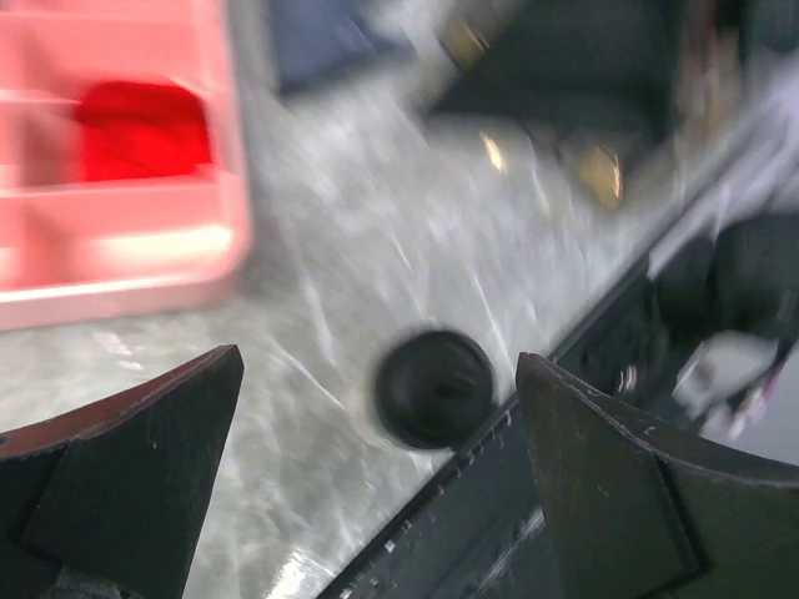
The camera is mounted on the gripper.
Determine how far the end effector tips are from the pink tray seen at 90,250. Tell me briefly.
Answer:
10.3 inches, roughly.
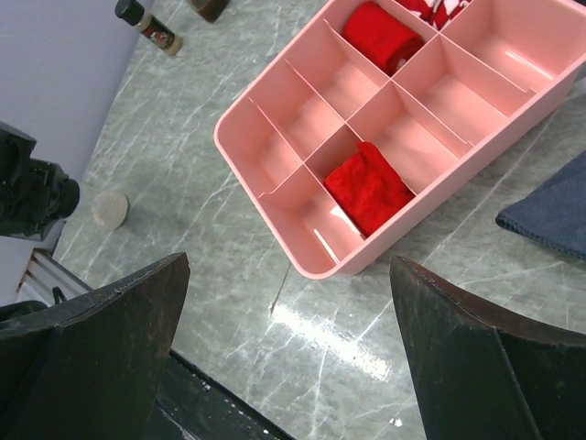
Determine how far the end effector tips are from the pink tray seen at 487,77. Tell me briefly.
Answer:
11.2 inches, roughly.
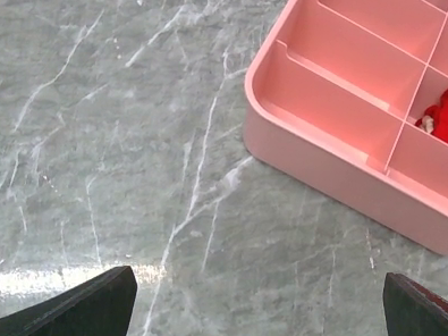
Determine how far the end effector tips are from the pink tray seen at 360,53. Tell me briefly.
Answer:
11.4 inches, roughly.
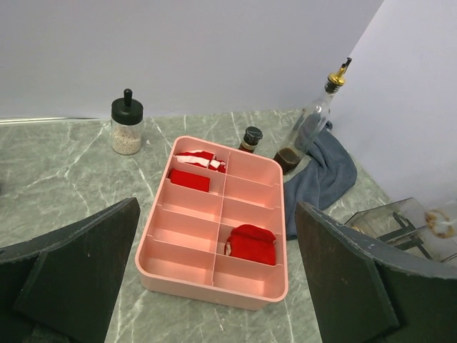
Determine how far the end effector tips are from the pink tray seen at 181,261. Tell me briefly.
Answer:
14.3 inches, roughly.
